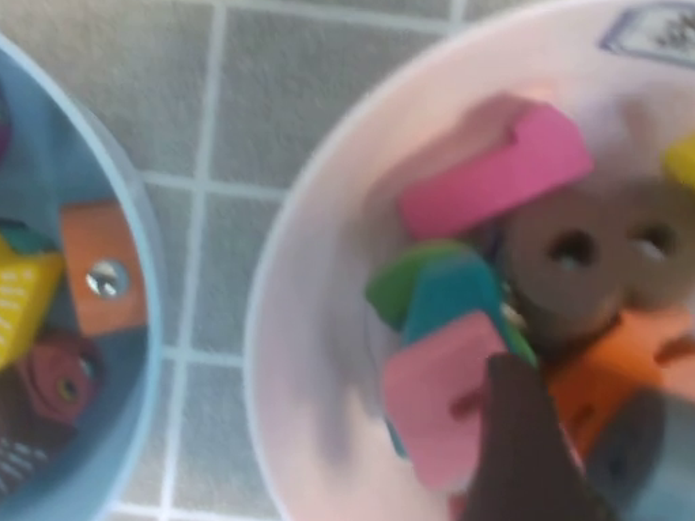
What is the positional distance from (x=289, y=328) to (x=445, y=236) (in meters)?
0.036

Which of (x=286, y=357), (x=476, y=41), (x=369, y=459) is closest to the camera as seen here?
(x=476, y=41)

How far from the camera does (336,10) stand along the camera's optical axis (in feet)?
0.540

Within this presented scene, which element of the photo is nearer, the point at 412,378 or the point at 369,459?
the point at 412,378

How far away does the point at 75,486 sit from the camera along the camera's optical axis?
162 mm

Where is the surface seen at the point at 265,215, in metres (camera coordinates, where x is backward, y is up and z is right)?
(-0.173, 0.010, -0.017)

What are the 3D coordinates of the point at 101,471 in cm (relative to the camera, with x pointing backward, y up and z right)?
(-15.7, -4.0, -4.6)

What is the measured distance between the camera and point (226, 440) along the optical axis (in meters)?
0.185

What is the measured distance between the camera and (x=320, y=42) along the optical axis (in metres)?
0.166

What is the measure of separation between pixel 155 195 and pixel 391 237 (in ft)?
0.165

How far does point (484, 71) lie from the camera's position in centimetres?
14.4

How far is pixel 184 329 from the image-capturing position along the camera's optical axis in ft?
0.591

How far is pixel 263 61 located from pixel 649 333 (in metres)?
0.093

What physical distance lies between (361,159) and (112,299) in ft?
0.161

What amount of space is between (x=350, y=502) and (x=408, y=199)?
0.195 feet

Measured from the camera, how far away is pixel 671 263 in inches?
6.05

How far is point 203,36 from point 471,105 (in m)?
0.056

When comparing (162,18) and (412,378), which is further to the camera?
(162,18)

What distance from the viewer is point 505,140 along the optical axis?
0.541ft

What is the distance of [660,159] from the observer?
16.1 centimetres

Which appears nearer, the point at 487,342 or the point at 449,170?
the point at 487,342

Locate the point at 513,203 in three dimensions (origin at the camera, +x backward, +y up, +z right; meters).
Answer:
(-0.159, 0.011, 0.032)

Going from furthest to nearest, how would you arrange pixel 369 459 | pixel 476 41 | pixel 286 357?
pixel 369 459 → pixel 286 357 → pixel 476 41
